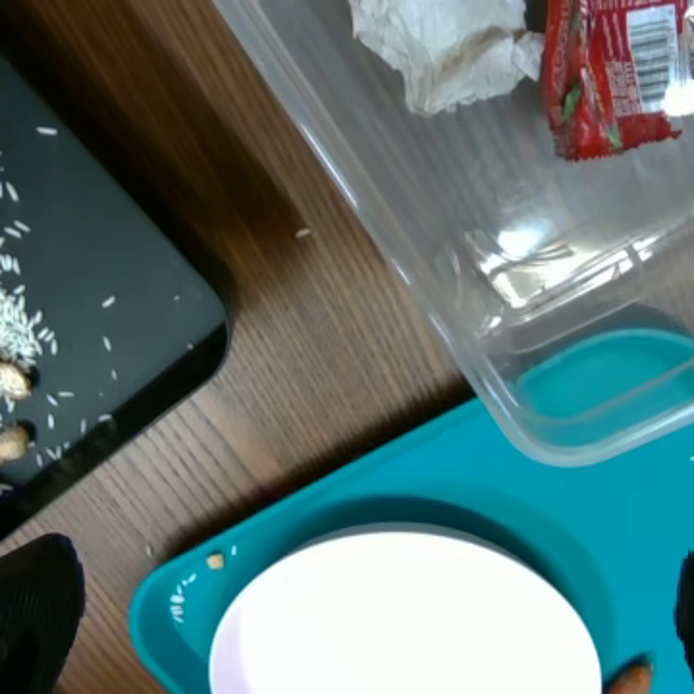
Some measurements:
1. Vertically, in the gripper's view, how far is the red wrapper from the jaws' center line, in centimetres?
6.7 centimeters up
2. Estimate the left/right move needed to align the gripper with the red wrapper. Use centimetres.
7.7 centimeters to the right
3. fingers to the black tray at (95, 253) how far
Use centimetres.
20.9 centimeters
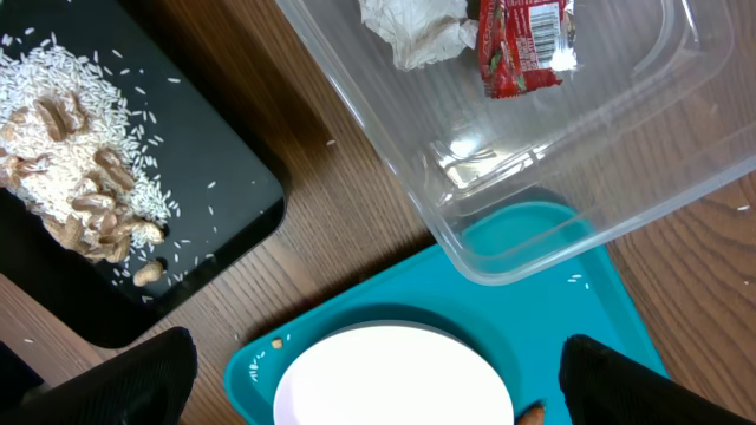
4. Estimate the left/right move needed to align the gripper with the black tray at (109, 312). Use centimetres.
19.9 centimeters to the left
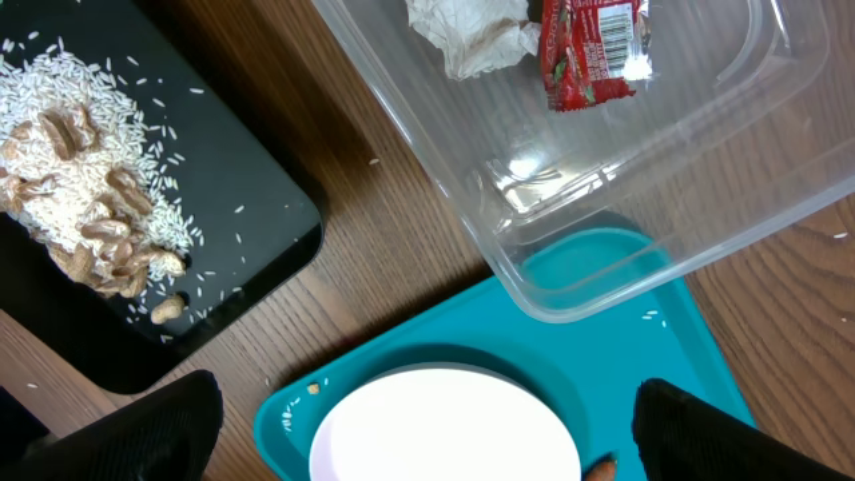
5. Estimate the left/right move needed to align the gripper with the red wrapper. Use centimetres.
7.6 centimeters to the right
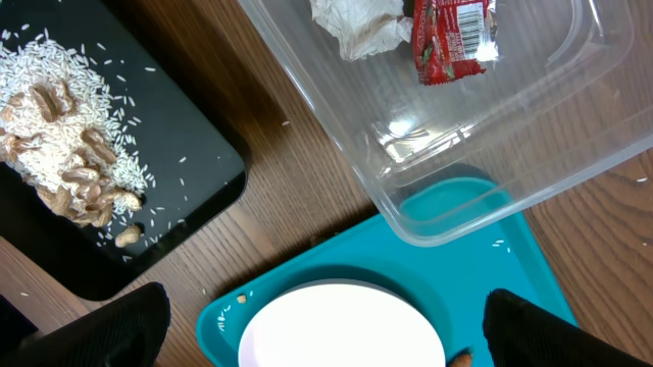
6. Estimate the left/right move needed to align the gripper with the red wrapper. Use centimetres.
7.6 centimeters to the right
